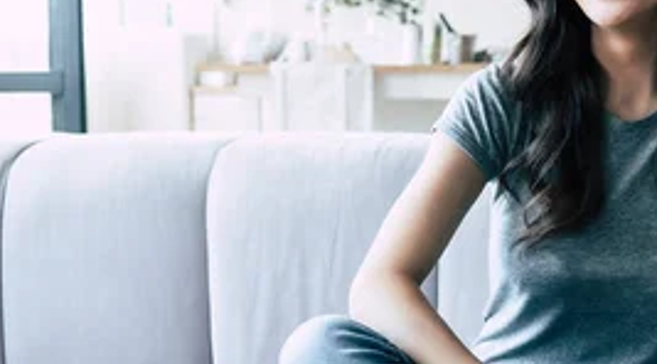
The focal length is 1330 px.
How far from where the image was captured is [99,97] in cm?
830

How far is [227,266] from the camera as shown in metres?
1.99

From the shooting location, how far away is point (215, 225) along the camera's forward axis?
201 centimetres

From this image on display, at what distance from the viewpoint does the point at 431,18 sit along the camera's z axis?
9075 millimetres

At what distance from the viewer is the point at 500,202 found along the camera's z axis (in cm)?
148

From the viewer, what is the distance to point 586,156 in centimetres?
142

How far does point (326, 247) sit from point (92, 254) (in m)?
0.36

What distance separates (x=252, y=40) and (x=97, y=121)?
45.6 inches

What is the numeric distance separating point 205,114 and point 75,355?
640 cm

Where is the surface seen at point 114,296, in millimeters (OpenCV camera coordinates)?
(-322, 173, 2016)

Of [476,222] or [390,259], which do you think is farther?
[476,222]

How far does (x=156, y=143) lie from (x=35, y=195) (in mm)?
200

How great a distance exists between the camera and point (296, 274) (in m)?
1.97

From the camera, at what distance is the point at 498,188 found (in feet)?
4.85

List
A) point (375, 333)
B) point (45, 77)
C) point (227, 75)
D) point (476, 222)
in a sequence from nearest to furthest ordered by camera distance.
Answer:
point (375, 333) → point (476, 222) → point (45, 77) → point (227, 75)

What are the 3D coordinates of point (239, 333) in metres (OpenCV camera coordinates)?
(-0.13, 0.22, 1.98)

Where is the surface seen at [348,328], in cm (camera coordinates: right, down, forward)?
(2, 14, 131)

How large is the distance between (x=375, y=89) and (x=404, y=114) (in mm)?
851

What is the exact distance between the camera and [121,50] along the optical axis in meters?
8.35

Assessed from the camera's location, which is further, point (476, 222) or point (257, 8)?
point (257, 8)

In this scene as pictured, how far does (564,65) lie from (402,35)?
7070mm

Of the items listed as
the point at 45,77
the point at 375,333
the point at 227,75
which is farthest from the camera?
the point at 227,75

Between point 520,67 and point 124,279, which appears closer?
point 520,67
